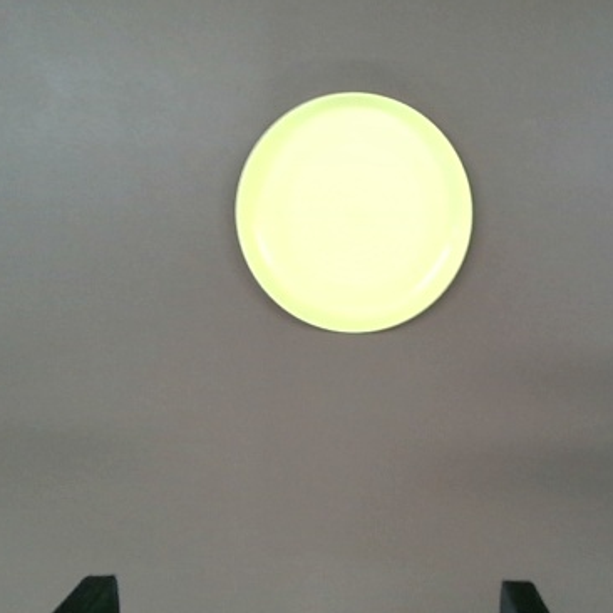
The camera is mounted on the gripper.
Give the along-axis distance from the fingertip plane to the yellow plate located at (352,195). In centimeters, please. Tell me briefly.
Looks like 37.2 centimetres.
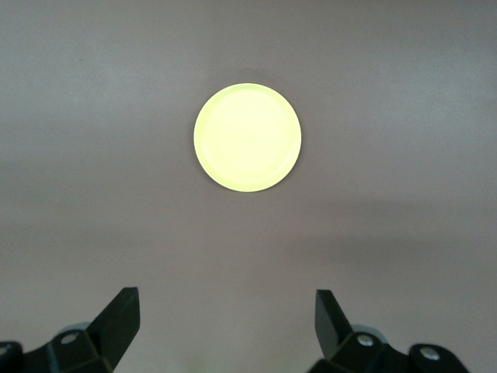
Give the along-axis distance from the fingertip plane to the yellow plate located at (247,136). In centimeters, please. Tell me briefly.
Looks like 37.8 centimetres.
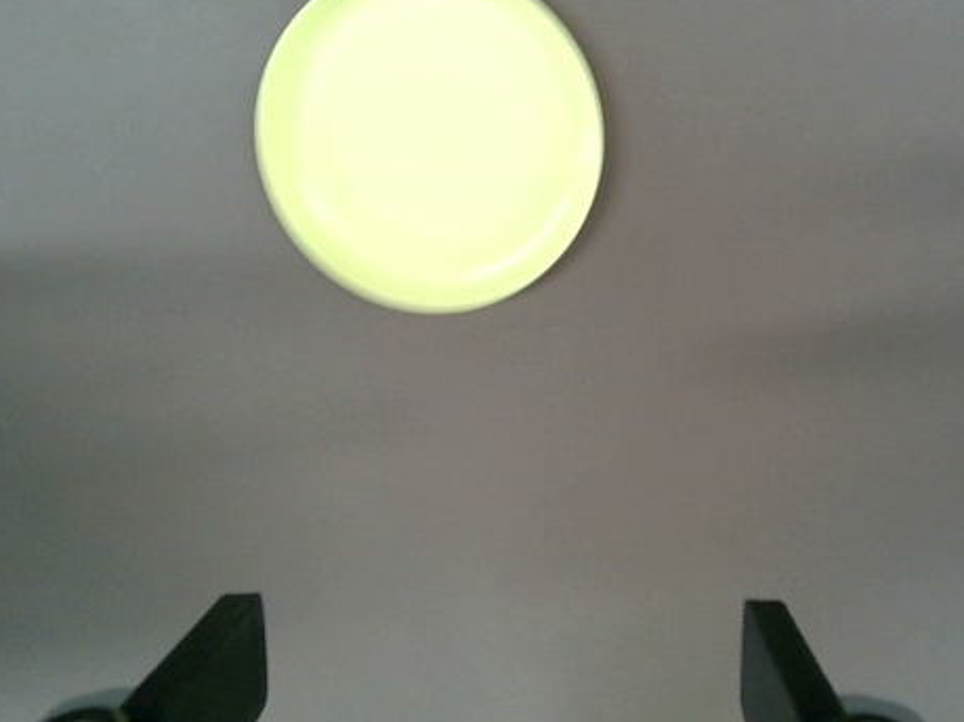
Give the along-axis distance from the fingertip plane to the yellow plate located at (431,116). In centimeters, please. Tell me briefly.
Looks like 29.3 centimetres.
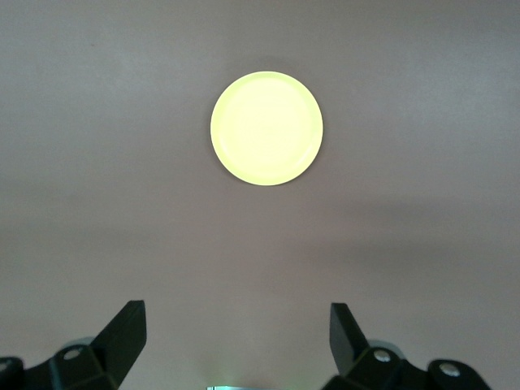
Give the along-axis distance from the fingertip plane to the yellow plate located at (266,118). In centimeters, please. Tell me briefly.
Looks like 38.0 centimetres.
